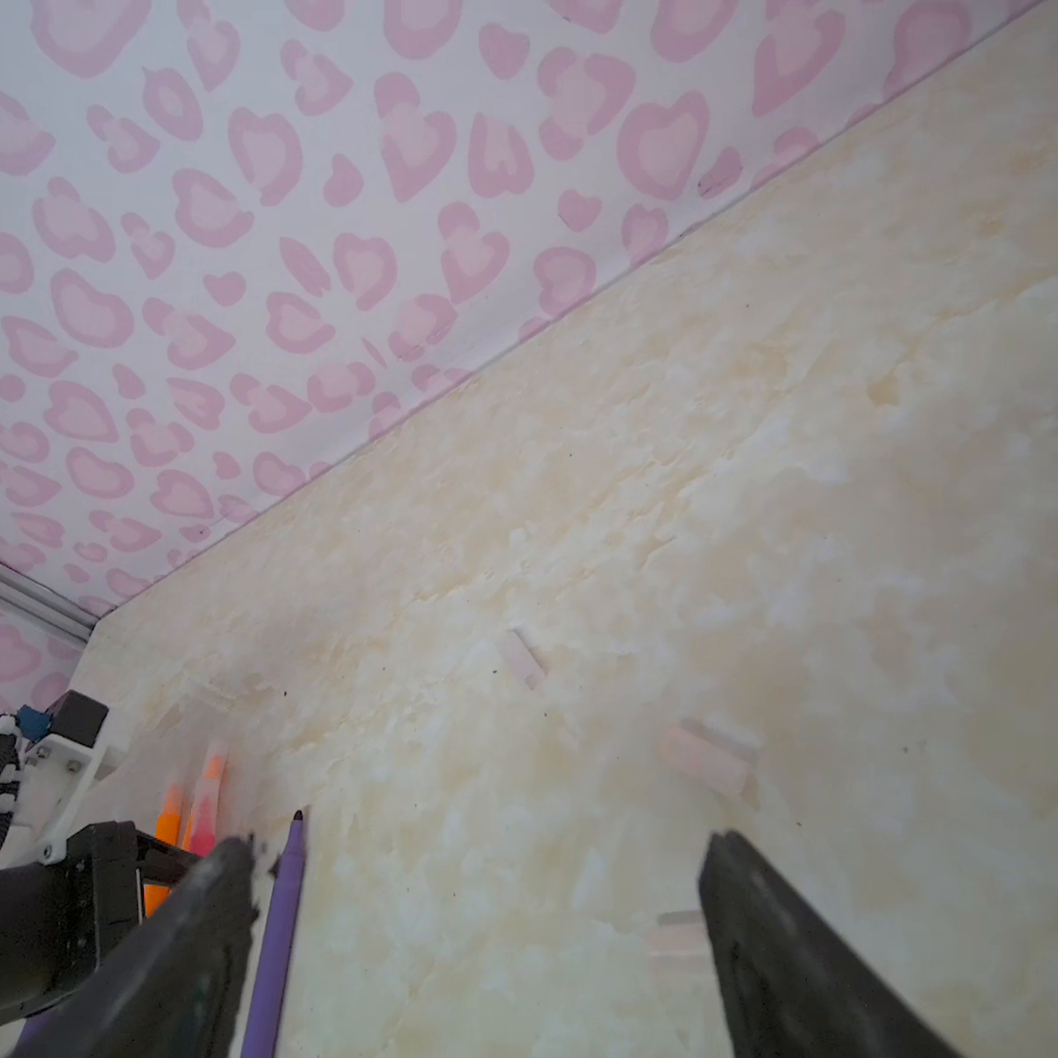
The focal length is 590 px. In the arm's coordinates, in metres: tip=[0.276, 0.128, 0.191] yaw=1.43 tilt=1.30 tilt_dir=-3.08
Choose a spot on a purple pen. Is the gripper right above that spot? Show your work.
Purple pen: at (287, 887)
Spot straight below the gripper: (781, 1012)
Offset right in the image ≈ -0.252 m
Offset up in the image ≈ 0.072 m
Image right, in the arm's axes = (cos(yaw), sin(yaw)) = (cos(1.43), sin(1.43)) = (0.140, 0.990)
Image up, in the arm's axes = (-sin(yaw), cos(yaw)) = (-0.990, 0.140)
Move = offset right × image right + offset up × image up = -0.252 × (0.140, 0.990) + 0.072 × (-0.990, 0.140) = (-0.107, -0.239) m
Goal = tip + move = (0.276, 0.128) + (-0.107, -0.239) = (0.169, -0.111) m
Length of the move = √((-0.107)² + (-0.239)²) = 0.262 m
Lined up (within 0.02 m)? 0.262 ≥ 0.02, so no
